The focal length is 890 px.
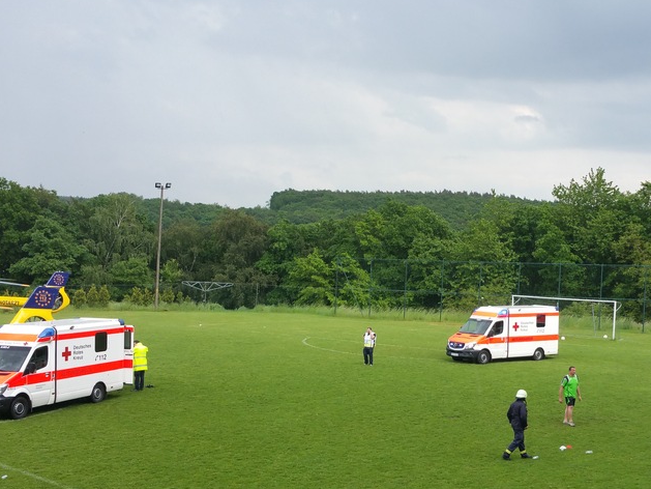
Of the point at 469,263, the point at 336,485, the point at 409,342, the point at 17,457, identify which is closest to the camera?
the point at 336,485

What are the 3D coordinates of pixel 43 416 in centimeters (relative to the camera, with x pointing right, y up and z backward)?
(-734, -453, -2380)

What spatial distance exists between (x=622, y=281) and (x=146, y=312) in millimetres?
36628

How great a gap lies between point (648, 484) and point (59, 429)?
546 inches

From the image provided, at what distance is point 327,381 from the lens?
98.2ft

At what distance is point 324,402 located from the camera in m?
25.6

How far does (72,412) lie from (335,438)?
8.02 meters

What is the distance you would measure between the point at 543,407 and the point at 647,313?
38.4 m

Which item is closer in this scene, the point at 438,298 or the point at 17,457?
the point at 17,457

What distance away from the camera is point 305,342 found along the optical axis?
44.7 meters

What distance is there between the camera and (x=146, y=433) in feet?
69.8

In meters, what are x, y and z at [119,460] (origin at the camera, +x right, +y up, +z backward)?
(-4.19, -4.42, -18.42)

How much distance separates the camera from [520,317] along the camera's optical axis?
36.9 meters

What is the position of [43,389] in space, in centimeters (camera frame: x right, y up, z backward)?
(-742, -385, -2412)

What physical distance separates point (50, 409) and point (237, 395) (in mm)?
5314

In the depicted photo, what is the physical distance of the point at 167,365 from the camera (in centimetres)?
3437

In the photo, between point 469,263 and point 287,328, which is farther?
point 469,263

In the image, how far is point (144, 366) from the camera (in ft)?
92.5

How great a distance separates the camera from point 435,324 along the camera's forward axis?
2379 inches

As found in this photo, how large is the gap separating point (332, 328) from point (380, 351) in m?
14.2

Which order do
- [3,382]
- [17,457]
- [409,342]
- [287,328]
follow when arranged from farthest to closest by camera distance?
[287,328] > [409,342] > [3,382] > [17,457]

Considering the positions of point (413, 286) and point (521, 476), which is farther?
point (413, 286)

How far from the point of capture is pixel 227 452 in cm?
1908
